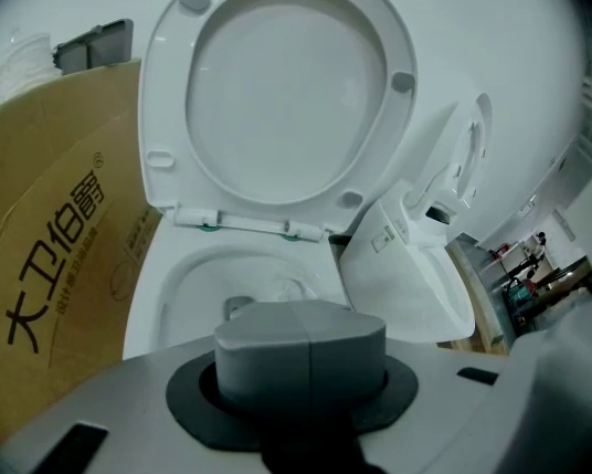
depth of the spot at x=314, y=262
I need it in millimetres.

That's 336 millimeters.

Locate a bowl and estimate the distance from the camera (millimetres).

x=198, y=281, 302 millimeters

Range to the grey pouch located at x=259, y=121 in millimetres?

This image doesn't seem to have a grey pouch in it.

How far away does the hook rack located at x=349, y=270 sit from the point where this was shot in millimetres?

This photo doesn't show any hook rack.

